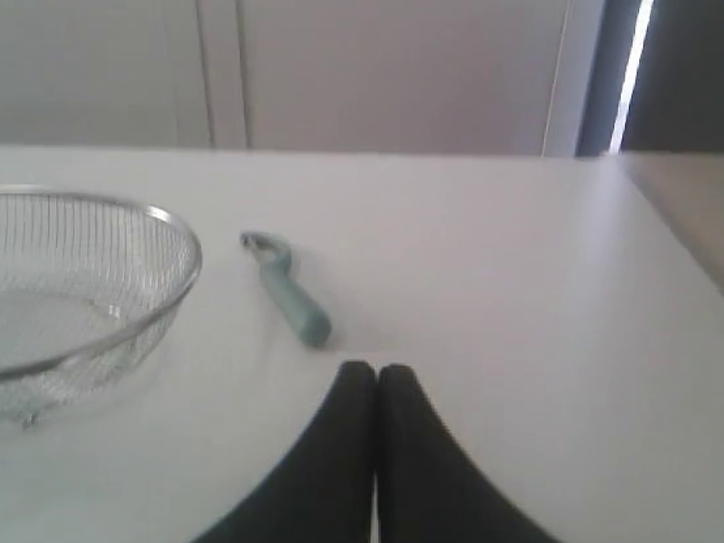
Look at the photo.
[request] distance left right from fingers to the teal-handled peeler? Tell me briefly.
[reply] Looks like 0.041 metres to the left.
